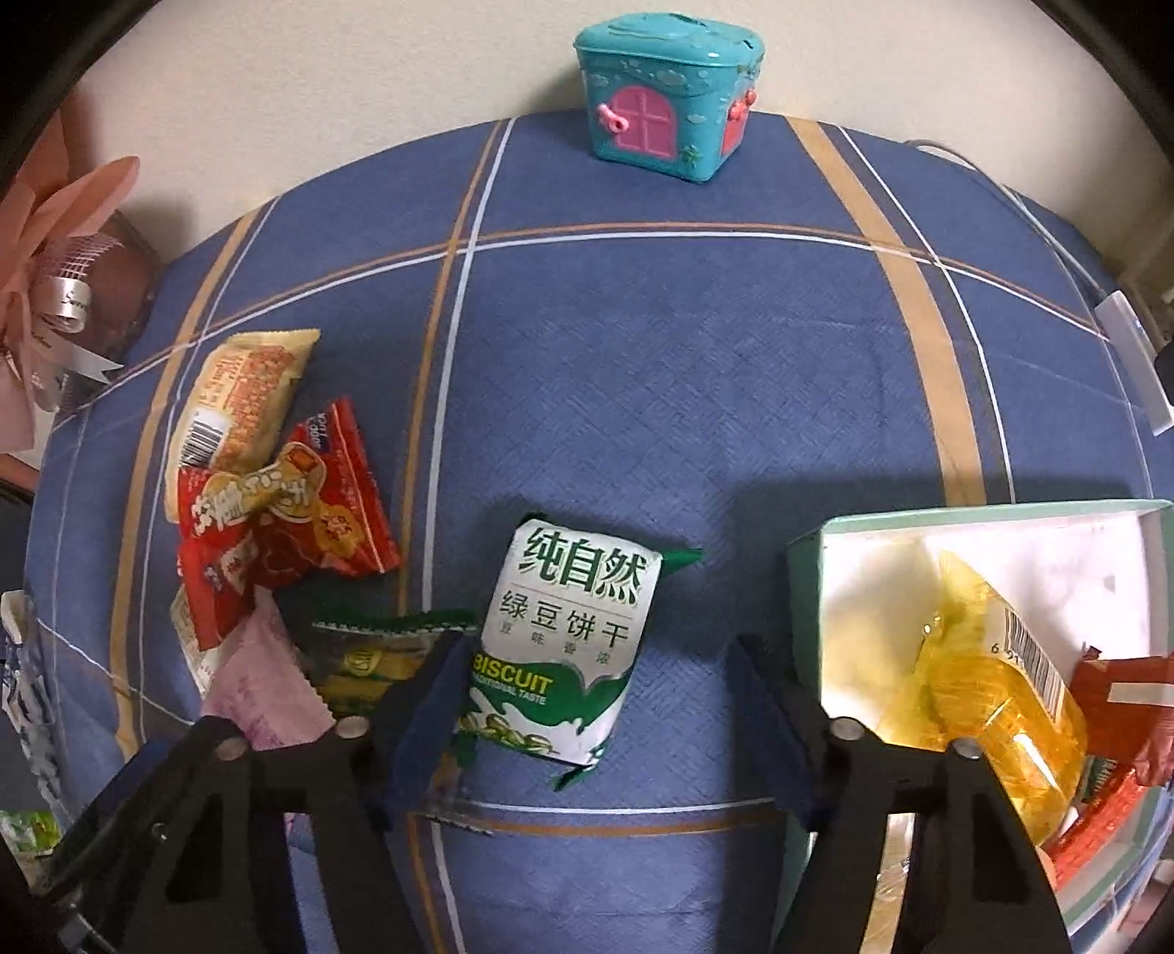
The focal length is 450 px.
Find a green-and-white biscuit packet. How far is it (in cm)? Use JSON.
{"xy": [569, 610], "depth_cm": 11.4}
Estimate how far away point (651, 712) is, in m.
0.126
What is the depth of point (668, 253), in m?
0.167
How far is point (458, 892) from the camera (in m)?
0.114
